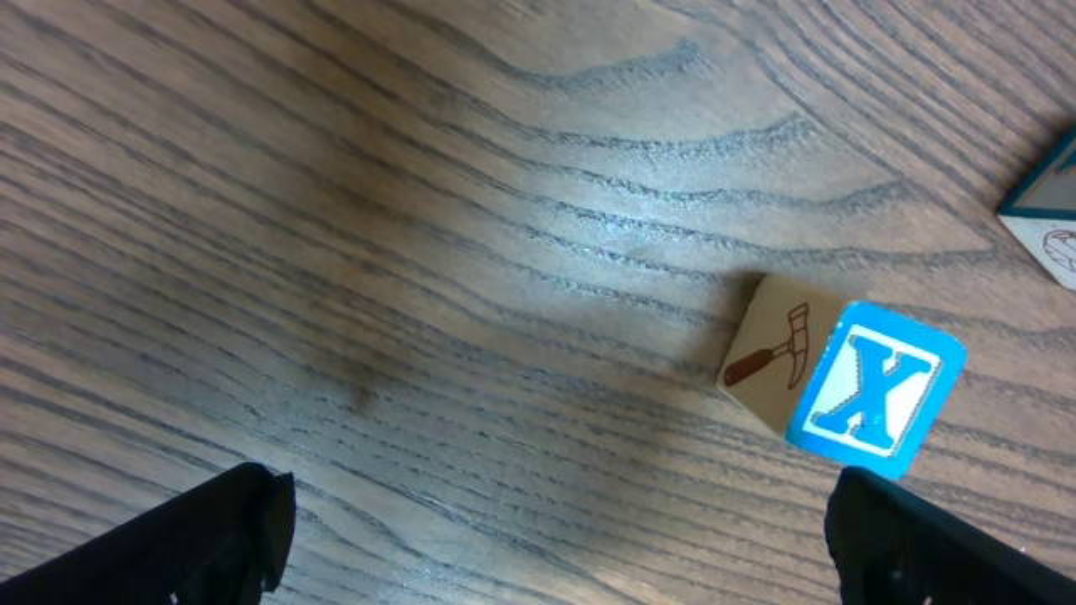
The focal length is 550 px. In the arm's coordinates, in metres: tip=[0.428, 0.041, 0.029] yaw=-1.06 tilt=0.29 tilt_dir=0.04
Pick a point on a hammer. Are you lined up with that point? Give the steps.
Hammer: pixel (794, 347)
Spot straight below the gripper: (515, 416)
Gap right in the picture ~ 0.055 m
Gap up in the picture ~ 0.022 m
Picture right, in the arm's axes = (cos(yaw), sin(yaw)) = (cos(-1.06), sin(-1.06)) = (0.489, -0.872)
Picture up, in the arm's axes = (-sin(yaw), cos(yaw)) = (0.872, 0.489)
Move = gap right * picture right + gap up * picture up = 0.055 * (0.489, -0.872) + 0.022 * (0.872, 0.489) = (0.046, -0.037) m
New position = tip + move = (0.428, 0.041) + (0.046, -0.037) = (0.474, 0.004) m
Length of the move = sqrt(0.046**2 + (-0.037)**2) = 0.059 m
Lined up (within 0.02 m)? 0.059 >= 0.02, so no
